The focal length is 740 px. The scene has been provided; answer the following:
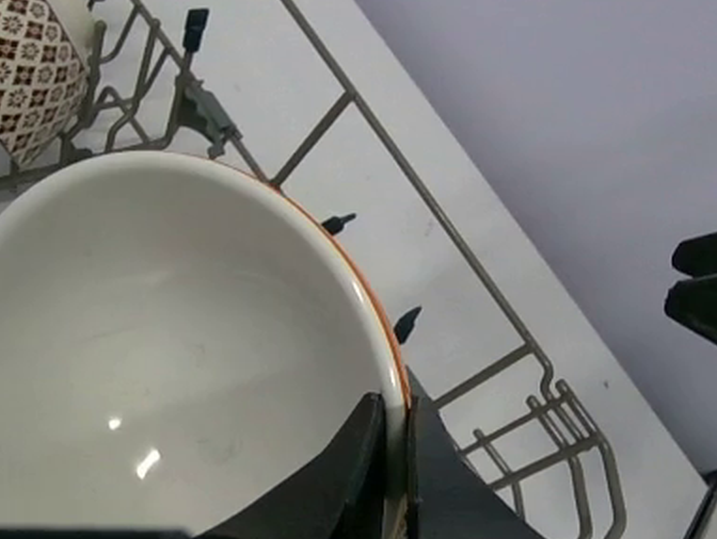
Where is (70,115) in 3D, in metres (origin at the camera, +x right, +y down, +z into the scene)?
(-0.128, -0.068, 0.349)

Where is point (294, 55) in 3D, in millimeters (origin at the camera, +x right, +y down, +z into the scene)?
(-51, -175, 628)

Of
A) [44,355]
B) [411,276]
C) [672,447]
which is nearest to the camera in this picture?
[44,355]

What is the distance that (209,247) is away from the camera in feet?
0.562

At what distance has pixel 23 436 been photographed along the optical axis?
17.7 cm

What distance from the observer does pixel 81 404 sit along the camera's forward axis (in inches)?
7.27

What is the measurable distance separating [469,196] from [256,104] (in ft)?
0.684

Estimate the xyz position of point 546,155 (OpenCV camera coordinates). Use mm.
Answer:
(181, -109, 702)

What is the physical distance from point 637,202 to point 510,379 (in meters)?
0.223

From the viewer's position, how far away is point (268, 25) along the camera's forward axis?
629 millimetres

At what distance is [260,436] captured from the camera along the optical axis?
0.597 feet

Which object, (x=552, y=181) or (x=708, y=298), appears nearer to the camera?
(x=708, y=298)

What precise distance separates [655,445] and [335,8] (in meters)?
0.496

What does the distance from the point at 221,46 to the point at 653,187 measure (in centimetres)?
38.7

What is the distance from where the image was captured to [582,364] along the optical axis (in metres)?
0.630

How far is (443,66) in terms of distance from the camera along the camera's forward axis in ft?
2.436

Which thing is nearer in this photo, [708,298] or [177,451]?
[177,451]

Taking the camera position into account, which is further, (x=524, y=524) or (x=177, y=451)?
(x=177, y=451)

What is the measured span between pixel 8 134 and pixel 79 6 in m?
0.064

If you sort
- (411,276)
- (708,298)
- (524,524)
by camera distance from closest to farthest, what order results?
(524,524) → (708,298) → (411,276)

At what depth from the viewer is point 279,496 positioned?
91 mm

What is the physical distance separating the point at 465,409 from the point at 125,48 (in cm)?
34.0

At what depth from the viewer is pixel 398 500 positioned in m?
0.089
